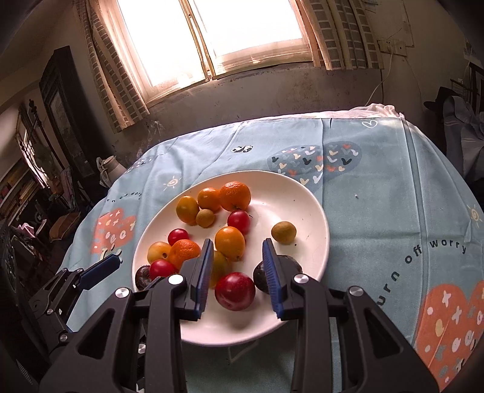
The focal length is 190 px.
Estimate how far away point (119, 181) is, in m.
0.513
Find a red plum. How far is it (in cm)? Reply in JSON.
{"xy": [235, 291], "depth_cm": 14.9}
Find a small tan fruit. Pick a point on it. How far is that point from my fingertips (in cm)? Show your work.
Where the fingertips would meet: at (241, 248), depth ≈ 12.9 cm
Small tan fruit: at (283, 232), depth ≈ 20.1 cm
Ahead = object depth − fingertip depth = 20.1 − 12.9 = 7.2 cm
Right of the fingertips ≈ 4.8 cm
Down from the fingertips ≈ 0.2 cm
Total distance = √(ahead² + right² + down²) = √(7.2² + 4.8² + 0.2²) = 8.7 cm
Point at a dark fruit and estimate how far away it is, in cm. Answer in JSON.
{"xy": [259, 277], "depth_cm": 16.5}
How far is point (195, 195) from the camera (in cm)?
30.8
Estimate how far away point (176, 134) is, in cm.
112.0
